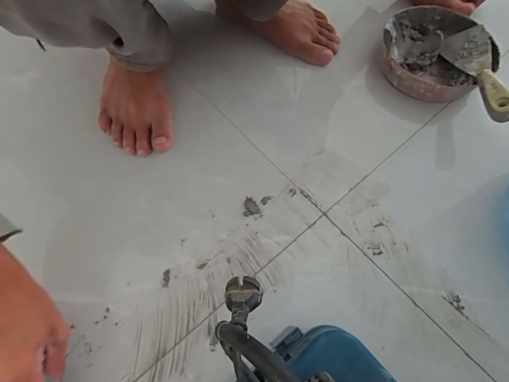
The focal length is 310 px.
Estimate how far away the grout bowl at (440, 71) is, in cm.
50.9
